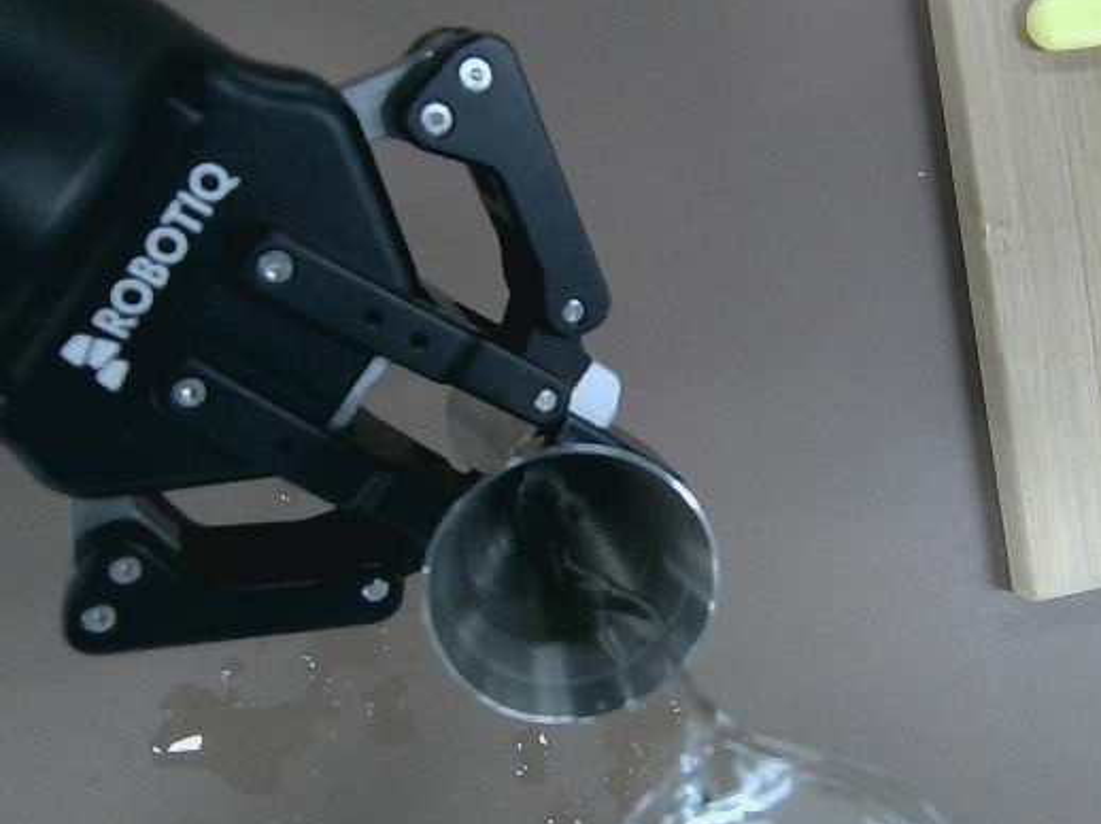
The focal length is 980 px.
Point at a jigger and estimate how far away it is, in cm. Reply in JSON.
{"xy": [574, 561], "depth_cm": 19.1}
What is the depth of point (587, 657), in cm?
17.5
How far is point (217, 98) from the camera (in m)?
0.156
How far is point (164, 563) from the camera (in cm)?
17.8
